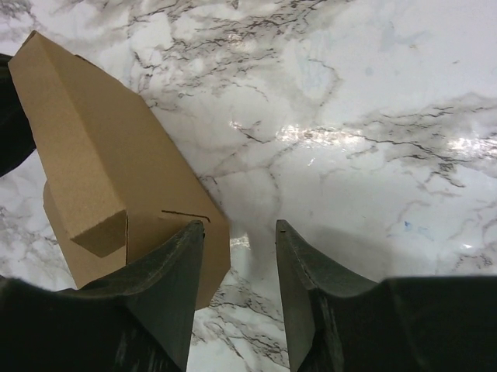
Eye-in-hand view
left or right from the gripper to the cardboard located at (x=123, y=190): left
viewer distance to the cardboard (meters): 0.122
